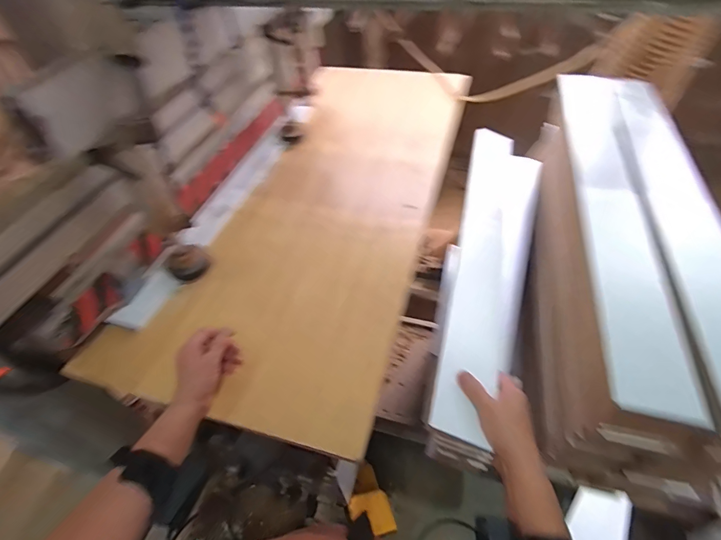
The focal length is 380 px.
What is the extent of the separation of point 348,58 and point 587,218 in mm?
1293

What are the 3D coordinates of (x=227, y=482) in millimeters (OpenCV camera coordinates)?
(-370, 594, 1063)

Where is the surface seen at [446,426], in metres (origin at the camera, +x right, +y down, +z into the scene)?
(0.096, 0.175, 0.426)

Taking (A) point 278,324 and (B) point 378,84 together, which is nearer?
(A) point 278,324

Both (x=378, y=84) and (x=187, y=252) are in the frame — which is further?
(x=378, y=84)

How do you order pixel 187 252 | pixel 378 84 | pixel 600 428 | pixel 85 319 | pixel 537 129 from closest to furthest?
pixel 600 428 < pixel 85 319 < pixel 187 252 < pixel 537 129 < pixel 378 84

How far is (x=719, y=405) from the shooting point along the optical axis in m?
0.36

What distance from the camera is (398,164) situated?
0.90 meters

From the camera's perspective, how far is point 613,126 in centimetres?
72.1

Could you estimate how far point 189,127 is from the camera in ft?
2.32

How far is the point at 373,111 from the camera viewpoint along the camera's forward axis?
1.07 m

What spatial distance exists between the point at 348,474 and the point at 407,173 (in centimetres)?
94.0

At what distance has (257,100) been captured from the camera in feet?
3.12

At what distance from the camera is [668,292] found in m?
0.45

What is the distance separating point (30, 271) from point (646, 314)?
768mm

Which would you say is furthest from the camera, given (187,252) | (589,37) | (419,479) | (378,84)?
(419,479)

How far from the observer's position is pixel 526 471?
0.41 metres

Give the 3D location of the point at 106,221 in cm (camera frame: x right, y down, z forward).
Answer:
(-39.9, -7.7, 59.9)

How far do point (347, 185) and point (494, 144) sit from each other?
1.212ft

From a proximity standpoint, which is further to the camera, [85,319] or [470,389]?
[85,319]

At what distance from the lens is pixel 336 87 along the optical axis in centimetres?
116.0

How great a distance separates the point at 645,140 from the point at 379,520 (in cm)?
117.0

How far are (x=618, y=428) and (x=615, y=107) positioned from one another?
63.4cm
